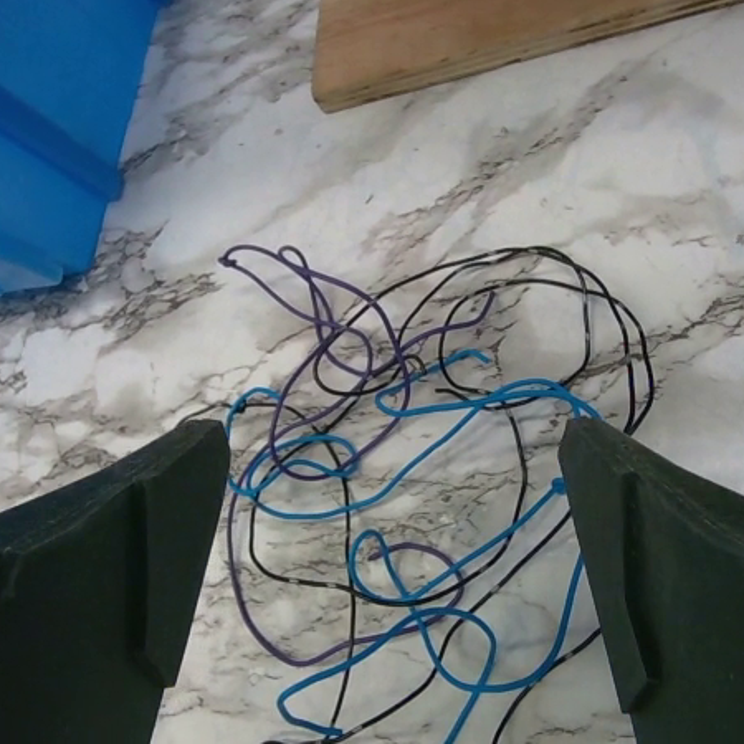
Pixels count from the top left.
Question: Suppose the robot wants the blue bin at (15, 48) to leave its view as fast as possible. Should it rotate the camera right or left?
Answer: Right

Question: In a 1x2 grid whose cells are indexed by increasing x, which cell contains the blue bin at (15, 48), column 1 or column 0?
Answer: Column 0

